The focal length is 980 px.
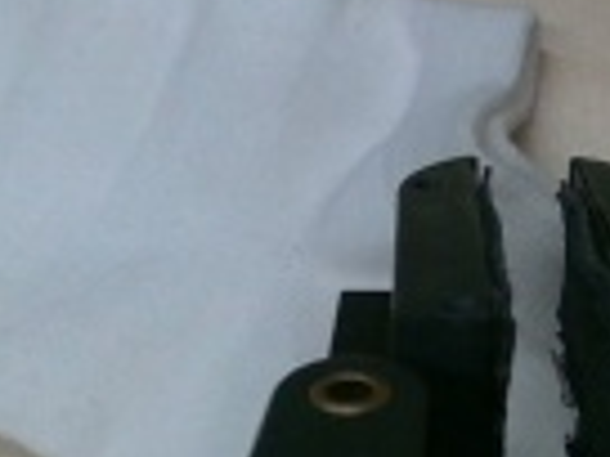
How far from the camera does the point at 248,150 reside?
0.153 metres

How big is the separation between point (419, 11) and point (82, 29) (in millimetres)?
60

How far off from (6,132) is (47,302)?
0.032 m

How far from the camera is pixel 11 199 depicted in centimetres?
16.3

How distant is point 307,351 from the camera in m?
0.122

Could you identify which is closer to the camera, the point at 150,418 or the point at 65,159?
the point at 150,418

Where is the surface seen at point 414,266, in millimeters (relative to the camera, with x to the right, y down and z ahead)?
(9, 3, 80)

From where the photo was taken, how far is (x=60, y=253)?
156 millimetres

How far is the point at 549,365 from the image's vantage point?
0.103 meters

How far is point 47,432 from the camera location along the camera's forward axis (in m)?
0.146

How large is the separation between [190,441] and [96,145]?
0.059 meters

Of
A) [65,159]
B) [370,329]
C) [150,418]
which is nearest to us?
[370,329]

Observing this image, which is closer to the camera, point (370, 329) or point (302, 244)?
point (370, 329)

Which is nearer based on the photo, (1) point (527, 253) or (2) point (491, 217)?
(2) point (491, 217)

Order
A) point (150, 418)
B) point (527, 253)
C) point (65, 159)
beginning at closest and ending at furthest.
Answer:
point (527, 253) → point (150, 418) → point (65, 159)

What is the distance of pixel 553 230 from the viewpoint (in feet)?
0.372

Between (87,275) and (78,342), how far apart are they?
0.034 feet

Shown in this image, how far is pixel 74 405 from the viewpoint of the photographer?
14.6 cm

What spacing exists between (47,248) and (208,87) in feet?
0.116

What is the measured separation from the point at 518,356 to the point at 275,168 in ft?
0.180

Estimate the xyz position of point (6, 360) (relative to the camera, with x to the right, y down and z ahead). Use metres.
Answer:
(-0.043, 0.019, 0.152)

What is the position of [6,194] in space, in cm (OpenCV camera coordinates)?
(-4.7, -0.6, 16.4)

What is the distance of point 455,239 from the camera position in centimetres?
8.3
